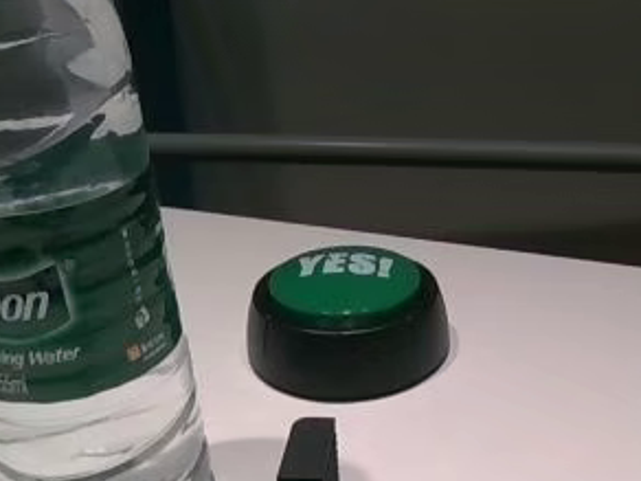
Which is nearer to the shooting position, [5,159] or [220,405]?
[5,159]

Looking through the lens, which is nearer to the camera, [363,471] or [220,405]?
[363,471]

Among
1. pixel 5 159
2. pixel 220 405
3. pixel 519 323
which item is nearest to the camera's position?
pixel 5 159

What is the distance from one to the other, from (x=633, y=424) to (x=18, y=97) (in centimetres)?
23.4

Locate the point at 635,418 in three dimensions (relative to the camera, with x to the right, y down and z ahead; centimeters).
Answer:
(12.1, 6.8, 31.6)

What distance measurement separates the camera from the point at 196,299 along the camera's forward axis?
17.23 inches

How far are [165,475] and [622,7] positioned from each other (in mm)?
691

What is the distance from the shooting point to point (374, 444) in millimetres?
319

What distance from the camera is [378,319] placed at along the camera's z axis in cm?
34.3

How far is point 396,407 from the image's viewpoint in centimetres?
34.0

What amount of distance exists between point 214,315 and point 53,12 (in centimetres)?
22.4

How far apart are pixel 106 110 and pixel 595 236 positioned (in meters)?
0.756

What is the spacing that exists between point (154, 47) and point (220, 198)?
0.177m

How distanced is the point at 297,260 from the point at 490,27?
55.2 centimetres

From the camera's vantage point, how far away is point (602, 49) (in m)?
0.825

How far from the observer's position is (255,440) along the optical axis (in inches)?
13.03

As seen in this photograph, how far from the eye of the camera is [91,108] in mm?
225

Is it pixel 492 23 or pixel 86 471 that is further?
pixel 492 23

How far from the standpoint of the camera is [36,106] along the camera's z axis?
218mm

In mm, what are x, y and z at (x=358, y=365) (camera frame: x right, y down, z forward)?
(15, 50, 343)

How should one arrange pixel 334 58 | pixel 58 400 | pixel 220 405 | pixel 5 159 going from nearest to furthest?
1. pixel 5 159
2. pixel 58 400
3. pixel 220 405
4. pixel 334 58

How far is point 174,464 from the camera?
27.1cm

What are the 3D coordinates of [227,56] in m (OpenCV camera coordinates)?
(-0.094, -0.192, 0.969)
